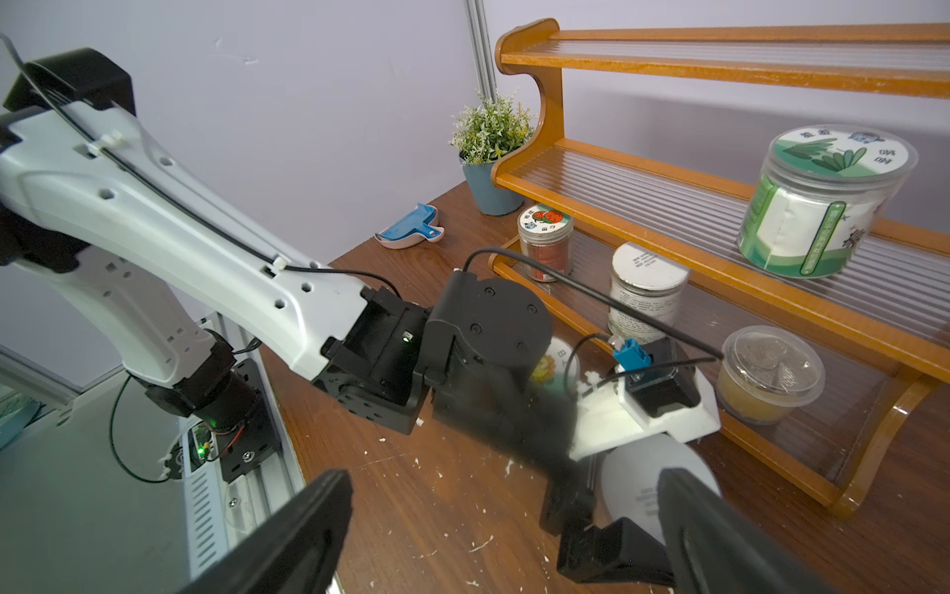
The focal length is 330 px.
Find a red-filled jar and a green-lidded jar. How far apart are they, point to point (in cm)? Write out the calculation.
Red-filled jar: at (546, 227), depth ≈ 48.0 cm
Green-lidded jar: at (836, 170), depth ≈ 22.9 cm
Offset across the image ≈ 15.8 cm
Depth offset = 48.0 − 22.9 = 25.1 cm
Straight-line distance = √(offset across the image² + depth offset²) = √(15.8² + 25.1²) = 29.7 cm
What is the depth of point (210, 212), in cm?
20.1
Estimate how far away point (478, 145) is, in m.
0.606
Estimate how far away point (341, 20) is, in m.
0.595
